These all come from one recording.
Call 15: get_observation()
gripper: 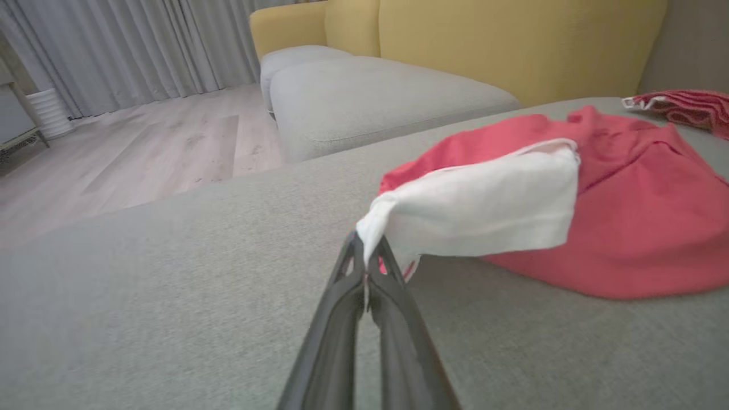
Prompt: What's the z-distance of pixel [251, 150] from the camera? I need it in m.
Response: Approximately 1.47m.

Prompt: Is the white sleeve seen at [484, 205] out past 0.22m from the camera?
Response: Nope.

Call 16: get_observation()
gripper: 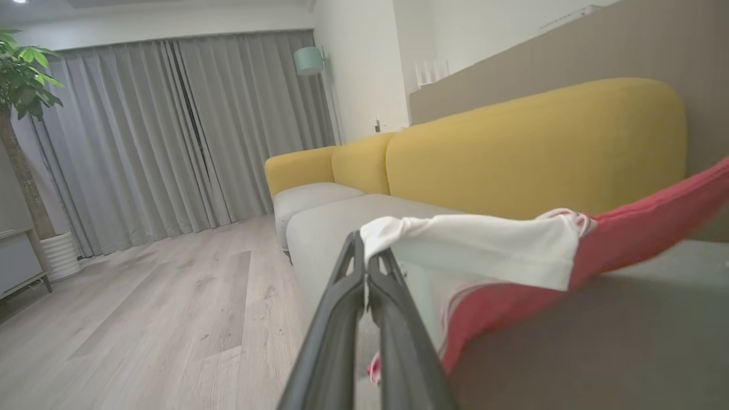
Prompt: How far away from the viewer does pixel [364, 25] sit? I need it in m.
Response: Approximately 2.02m.

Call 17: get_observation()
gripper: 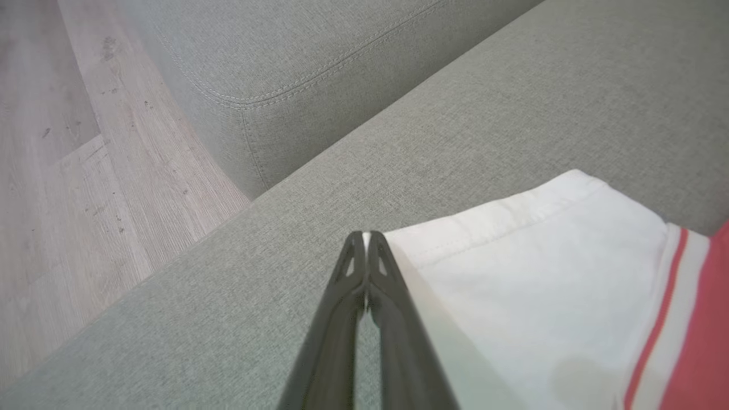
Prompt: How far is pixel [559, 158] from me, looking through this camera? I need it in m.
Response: Approximately 0.17m.

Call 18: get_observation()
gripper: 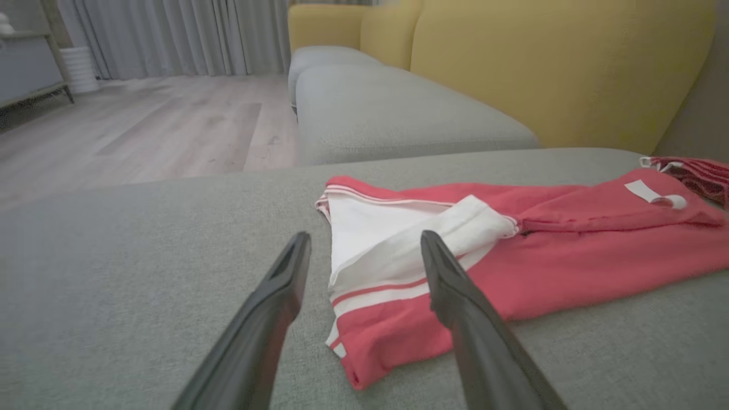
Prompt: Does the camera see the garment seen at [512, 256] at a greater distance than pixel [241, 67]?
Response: Nope.

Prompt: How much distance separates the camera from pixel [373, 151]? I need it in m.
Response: Approximately 0.56m.

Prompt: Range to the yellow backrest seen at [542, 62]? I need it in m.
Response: Approximately 0.69m.

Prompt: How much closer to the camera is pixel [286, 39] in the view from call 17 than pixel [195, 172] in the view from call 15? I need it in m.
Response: 1.03m.

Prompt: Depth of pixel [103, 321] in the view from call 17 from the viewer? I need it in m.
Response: Approximately 0.17m.

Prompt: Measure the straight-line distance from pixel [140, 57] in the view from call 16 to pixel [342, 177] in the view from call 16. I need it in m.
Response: Approximately 2.51m.

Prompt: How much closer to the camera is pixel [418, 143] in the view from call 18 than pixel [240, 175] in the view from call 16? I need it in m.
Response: 2.67m.

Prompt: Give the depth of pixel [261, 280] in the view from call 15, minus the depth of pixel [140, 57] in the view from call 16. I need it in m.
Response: -2.53m.

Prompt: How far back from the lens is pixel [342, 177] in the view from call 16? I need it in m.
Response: Approximately 2.36m.

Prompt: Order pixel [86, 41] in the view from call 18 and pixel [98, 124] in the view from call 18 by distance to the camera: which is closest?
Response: Pixel [98, 124] in the view from call 18.

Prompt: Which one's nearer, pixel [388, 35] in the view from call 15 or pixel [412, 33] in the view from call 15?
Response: Pixel [412, 33] in the view from call 15.

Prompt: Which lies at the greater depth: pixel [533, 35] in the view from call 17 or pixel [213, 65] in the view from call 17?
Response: Pixel [213, 65] in the view from call 17.

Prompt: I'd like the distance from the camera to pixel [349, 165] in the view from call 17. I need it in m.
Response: Approximately 0.19m.

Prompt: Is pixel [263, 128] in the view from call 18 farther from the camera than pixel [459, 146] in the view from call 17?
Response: Yep.

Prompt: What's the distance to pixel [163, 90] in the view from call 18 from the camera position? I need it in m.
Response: Approximately 2.42m.

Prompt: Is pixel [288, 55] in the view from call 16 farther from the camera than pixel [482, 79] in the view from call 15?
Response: Yep.

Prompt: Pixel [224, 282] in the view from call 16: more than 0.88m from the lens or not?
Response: Yep.

